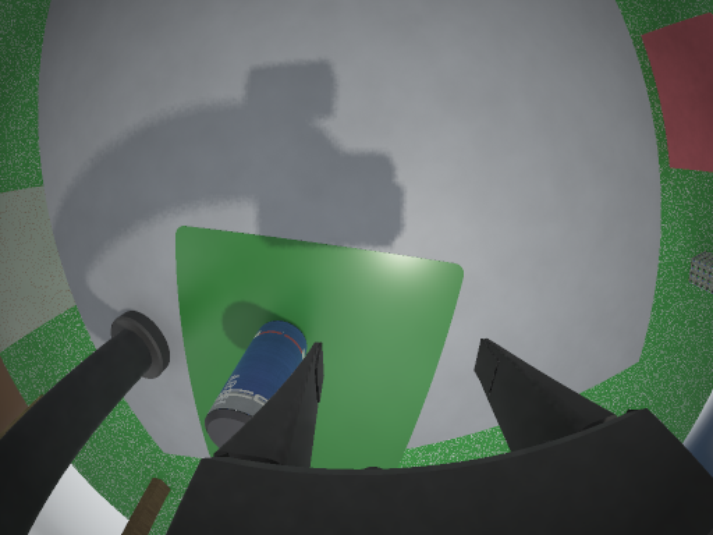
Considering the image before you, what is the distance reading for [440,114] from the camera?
22.2cm

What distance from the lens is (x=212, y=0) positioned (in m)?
0.182

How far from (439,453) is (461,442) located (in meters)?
0.143

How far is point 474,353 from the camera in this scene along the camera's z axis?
28.8cm

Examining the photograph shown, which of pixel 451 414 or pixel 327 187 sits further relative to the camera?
pixel 451 414

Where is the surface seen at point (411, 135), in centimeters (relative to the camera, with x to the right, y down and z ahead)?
(4.7, -11.2, 22.8)

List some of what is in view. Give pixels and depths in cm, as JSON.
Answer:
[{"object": "can", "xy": [255, 378], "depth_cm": 18.7}]

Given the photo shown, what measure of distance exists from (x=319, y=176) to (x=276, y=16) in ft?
0.554

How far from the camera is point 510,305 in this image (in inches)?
10.71

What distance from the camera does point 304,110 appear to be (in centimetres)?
22.3

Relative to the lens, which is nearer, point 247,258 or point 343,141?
point 343,141

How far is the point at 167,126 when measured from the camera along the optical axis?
0.223 metres

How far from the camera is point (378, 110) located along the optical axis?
0.729 ft

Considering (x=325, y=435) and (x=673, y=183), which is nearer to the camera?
(x=325, y=435)

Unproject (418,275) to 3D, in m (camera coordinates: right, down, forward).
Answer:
(0.057, 0.007, 0.263)

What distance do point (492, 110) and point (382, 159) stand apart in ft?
0.376

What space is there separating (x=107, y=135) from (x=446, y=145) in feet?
1.192

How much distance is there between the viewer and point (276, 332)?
0.826ft
